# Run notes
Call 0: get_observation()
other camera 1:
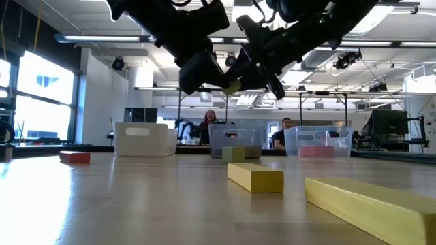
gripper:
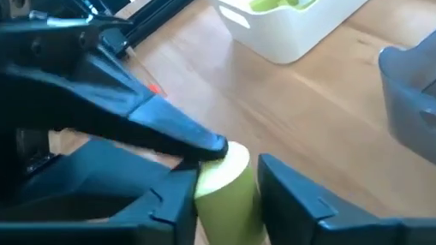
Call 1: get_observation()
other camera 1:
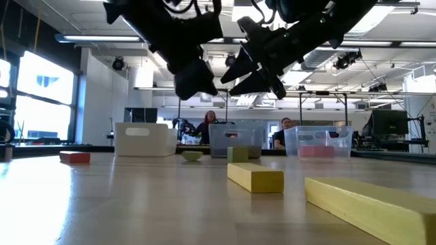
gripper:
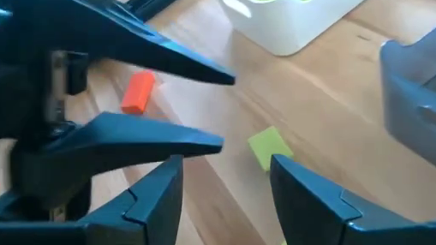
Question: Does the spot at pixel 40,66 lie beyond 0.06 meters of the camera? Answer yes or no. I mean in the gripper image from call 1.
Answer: Yes.

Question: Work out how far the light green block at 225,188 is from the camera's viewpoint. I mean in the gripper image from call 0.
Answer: 0.088 meters.

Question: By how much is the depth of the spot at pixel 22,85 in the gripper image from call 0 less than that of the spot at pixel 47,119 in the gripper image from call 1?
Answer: 0.031 meters.

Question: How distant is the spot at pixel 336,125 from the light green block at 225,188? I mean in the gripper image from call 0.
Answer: 0.209 meters.

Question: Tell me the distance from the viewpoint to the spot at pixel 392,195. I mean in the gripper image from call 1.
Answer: 0.215 meters.

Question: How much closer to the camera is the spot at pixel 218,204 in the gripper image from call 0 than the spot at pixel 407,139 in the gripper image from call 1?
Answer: 0.135 meters.

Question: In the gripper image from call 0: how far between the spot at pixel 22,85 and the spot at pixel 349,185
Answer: 0.232 meters.

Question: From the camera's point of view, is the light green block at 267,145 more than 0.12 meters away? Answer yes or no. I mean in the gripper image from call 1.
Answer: Yes.

